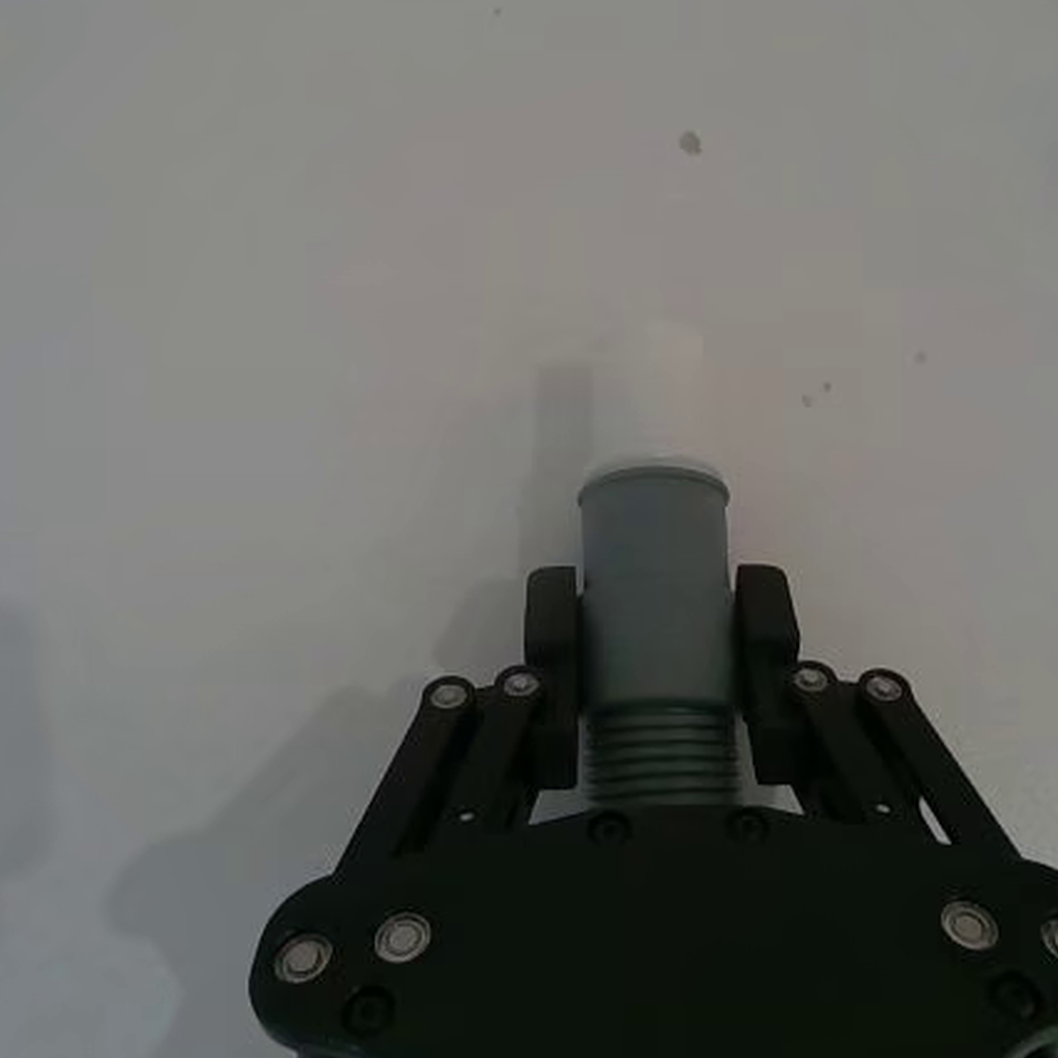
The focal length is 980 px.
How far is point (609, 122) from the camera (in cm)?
20.2
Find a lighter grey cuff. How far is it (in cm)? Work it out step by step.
Location: (654, 597)
Edge pixels: (585, 634), (731, 630)
Apparent size = sqrt((731 - 585)**2 + (634 - 630)**2) = 146 px
Real size ~ 2.2 cm
Distance = focal length * real size / apparent size = 980 * 2.2 / 146 = 14.8 cm
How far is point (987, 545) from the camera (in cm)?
18.0
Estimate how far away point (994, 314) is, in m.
0.20
